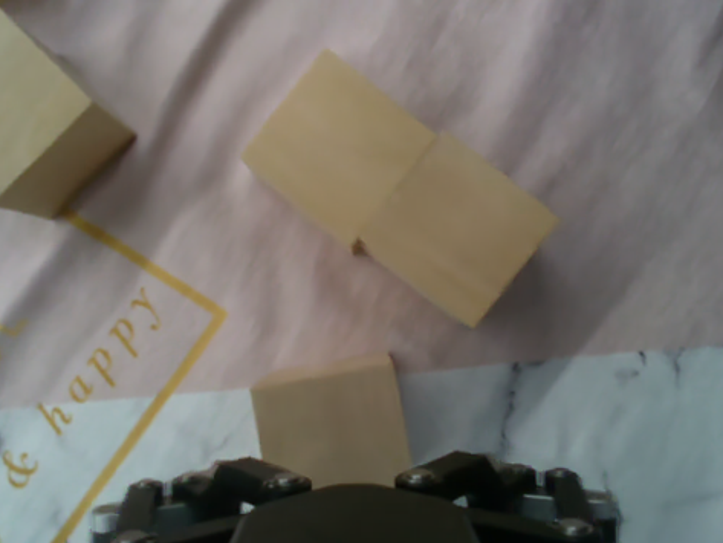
Across the image, toward the light-tan wooden cube located at (457, 230), which way does the block located at (9, 120) need to go? Left or right?
Answer: right
Is the light-tan wooden cube located at (457, 230) too big across to fit between gripper fingers set to 3.2 inches?
Answer: no
To get to the light-tan wooden cube located at (457, 230), what vertical direction in the photo does the block located at (9, 120) need to move in?
Answer: down
